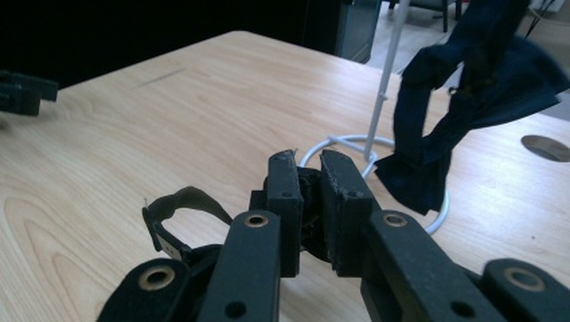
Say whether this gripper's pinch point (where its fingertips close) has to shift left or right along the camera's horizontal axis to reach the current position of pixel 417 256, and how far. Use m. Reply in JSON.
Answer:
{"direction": "right", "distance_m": 0.018}

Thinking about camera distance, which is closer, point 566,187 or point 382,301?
point 382,301

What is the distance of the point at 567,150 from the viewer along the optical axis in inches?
12.49

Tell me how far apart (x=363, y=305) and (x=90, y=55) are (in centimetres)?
115.7

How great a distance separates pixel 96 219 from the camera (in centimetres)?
23.5

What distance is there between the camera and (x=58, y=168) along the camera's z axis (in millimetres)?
279

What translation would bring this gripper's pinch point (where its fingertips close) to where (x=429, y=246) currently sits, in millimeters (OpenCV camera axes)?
(22, 12, -51)

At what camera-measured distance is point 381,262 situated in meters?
0.07

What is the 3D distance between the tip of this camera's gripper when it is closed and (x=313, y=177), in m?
0.003

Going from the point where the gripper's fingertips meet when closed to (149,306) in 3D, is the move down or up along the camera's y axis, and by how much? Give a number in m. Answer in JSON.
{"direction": "down", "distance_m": 0.018}

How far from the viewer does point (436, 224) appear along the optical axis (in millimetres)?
232

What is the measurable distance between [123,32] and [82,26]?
5.22 inches

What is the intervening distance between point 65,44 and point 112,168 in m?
0.90

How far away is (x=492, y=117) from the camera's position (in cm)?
16.1

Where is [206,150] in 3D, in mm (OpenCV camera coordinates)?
(-81, -10, 304)

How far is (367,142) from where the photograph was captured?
246mm

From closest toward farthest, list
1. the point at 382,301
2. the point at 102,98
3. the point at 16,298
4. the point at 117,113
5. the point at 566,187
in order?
1. the point at 382,301
2. the point at 16,298
3. the point at 566,187
4. the point at 117,113
5. the point at 102,98

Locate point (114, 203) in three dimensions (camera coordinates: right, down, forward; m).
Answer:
(-0.145, 0.036, 0.248)

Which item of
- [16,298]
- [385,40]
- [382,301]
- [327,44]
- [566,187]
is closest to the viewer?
[382,301]

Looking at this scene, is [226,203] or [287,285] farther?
[226,203]

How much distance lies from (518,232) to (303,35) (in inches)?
49.97

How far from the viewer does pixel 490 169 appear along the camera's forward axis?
291 millimetres

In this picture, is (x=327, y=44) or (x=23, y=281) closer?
(x=23, y=281)

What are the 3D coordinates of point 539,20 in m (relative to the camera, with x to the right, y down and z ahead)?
(0.927, -0.509, 1.056)

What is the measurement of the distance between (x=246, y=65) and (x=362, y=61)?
67.33 inches

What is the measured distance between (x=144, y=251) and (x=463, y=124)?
22.8cm

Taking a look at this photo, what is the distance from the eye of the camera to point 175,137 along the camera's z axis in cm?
32.0
